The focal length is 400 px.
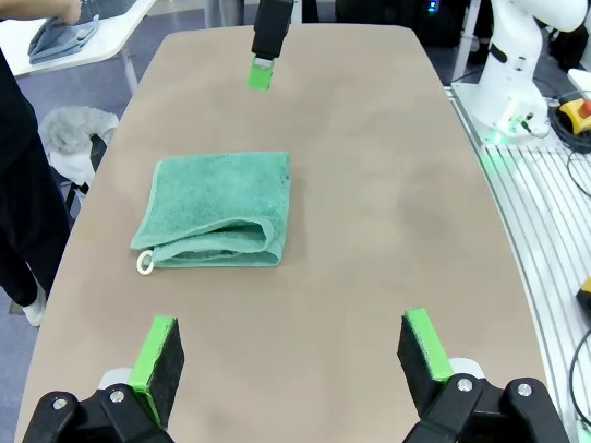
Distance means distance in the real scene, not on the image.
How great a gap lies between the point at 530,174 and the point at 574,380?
44.8 cm

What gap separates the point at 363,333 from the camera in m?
0.41

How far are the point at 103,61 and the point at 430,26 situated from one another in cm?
233.1

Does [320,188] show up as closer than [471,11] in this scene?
Yes

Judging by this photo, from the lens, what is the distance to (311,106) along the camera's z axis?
65.3cm

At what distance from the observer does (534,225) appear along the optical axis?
663 mm

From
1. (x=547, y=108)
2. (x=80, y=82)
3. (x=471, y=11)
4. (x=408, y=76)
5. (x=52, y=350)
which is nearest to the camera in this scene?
(x=52, y=350)

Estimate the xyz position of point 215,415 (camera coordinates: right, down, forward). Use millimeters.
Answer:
(-79, 192, 356)

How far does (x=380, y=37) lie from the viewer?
0.82 metres

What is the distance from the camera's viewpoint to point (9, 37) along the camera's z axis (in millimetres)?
1030

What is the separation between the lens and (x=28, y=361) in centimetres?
122.2

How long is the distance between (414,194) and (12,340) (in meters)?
1.60

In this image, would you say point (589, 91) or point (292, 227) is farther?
point (589, 91)

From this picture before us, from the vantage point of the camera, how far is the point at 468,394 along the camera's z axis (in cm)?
8.9

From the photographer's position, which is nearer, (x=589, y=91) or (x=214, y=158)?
(x=214, y=158)

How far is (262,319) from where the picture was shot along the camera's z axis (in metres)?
0.42

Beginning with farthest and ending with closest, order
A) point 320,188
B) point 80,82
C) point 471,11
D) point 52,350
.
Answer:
1. point 80,82
2. point 471,11
3. point 320,188
4. point 52,350

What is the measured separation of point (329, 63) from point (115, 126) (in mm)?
966

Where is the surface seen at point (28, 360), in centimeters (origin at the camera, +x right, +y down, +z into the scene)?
(-103.0, 54.5, 122.5)

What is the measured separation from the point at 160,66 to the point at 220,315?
0.59 meters

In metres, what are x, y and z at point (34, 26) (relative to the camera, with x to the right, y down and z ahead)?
(-0.913, -0.679, 1.051)

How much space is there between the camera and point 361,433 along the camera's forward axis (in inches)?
13.49

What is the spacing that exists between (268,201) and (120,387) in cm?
43.7
